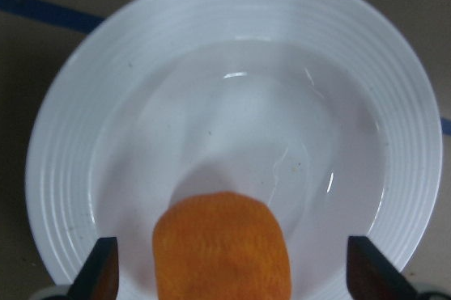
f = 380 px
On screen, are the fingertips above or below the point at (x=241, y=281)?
above
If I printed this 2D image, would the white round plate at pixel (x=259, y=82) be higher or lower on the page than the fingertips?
higher
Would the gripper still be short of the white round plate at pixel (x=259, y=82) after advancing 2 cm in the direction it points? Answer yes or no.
yes
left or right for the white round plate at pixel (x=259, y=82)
right
